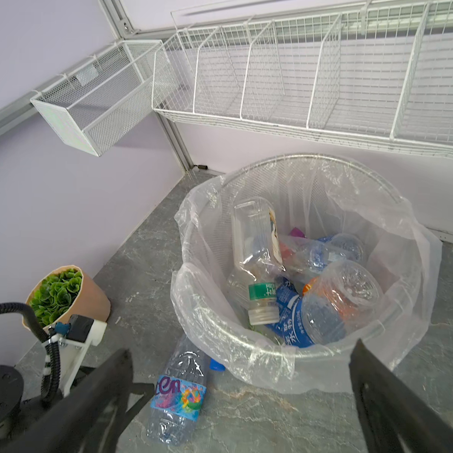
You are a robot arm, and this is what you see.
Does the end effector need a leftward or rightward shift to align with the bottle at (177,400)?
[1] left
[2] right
[1]
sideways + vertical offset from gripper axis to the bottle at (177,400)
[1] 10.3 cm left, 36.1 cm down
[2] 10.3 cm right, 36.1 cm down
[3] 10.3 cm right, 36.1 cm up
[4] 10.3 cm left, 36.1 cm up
[1]
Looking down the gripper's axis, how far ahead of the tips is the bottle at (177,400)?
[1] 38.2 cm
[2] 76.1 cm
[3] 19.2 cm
[3]
